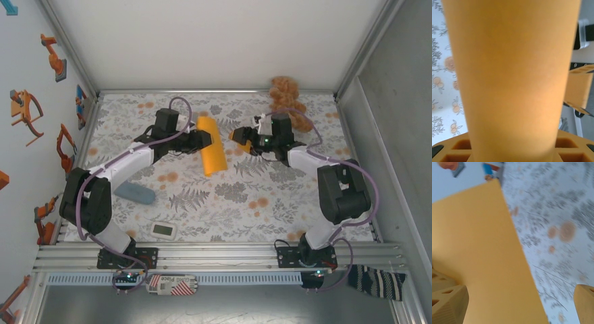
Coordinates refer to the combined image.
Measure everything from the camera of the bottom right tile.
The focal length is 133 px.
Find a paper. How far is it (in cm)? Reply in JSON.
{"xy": [475, 256], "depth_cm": 13.8}
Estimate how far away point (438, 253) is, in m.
0.146
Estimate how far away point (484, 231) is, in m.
0.136
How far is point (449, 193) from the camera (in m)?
0.637
